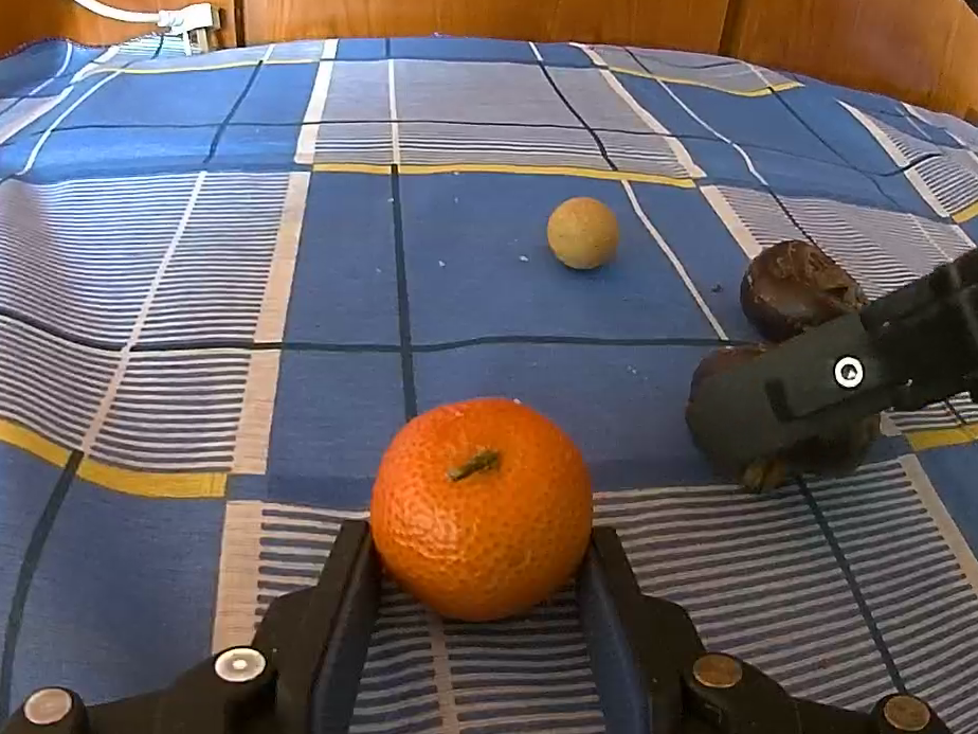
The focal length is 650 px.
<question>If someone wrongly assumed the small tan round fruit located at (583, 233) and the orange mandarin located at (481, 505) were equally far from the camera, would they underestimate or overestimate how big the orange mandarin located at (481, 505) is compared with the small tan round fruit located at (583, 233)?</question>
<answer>overestimate</answer>
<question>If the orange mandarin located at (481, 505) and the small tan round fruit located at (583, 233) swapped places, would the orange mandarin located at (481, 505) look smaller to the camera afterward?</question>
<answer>yes</answer>
